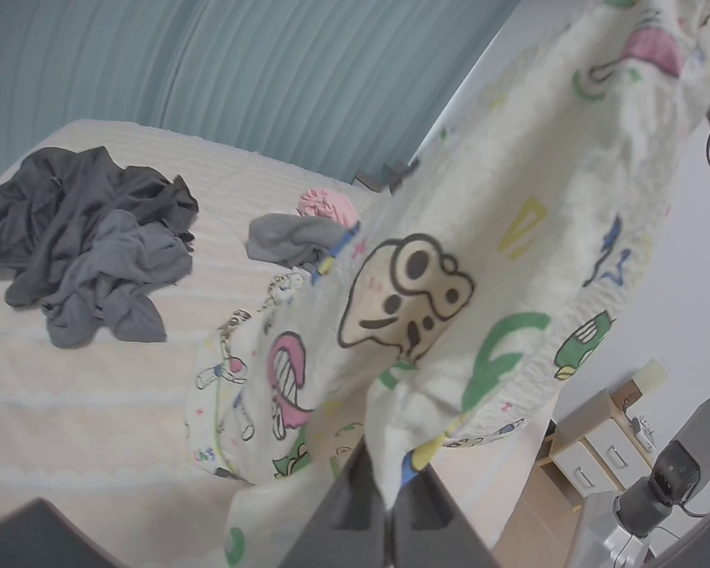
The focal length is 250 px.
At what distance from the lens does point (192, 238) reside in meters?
0.389

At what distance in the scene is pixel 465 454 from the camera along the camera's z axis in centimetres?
29.8

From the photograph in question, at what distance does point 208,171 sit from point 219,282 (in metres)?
0.501

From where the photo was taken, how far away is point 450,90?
157.3 cm

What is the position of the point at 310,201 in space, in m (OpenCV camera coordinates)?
(-0.090, -0.165, 0.492)

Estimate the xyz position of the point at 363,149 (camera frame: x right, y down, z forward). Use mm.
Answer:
(42, -976, 1713)

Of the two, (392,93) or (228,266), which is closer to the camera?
(228,266)

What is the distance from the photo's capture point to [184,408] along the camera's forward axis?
20.4 cm

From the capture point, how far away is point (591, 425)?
0.692 metres

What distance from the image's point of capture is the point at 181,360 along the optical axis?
0.795 ft

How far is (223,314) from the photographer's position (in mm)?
322

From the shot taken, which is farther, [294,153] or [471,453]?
[294,153]

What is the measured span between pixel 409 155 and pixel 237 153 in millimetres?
1445

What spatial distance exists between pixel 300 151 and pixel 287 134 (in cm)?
14.5

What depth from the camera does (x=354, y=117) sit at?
1476mm

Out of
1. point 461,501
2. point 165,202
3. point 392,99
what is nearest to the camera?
point 461,501

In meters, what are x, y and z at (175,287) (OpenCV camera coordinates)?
(-0.253, 0.001, 0.318)

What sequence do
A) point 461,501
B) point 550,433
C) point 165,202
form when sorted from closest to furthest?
point 461,501 < point 165,202 < point 550,433

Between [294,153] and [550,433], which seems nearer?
[550,433]

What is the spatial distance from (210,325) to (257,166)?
811 mm

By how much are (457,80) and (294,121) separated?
128.1 centimetres

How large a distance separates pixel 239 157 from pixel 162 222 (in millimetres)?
688

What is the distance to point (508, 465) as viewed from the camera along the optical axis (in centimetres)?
30.5
